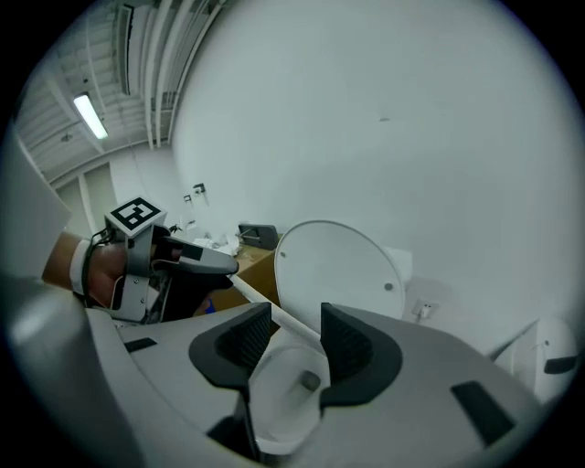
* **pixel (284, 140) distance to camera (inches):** 19.6
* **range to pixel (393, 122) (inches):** 10.0
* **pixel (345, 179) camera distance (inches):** 16.5
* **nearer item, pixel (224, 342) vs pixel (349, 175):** pixel (224, 342)
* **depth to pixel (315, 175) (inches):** 18.9
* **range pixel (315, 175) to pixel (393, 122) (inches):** 11.8
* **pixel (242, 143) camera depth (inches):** 26.3
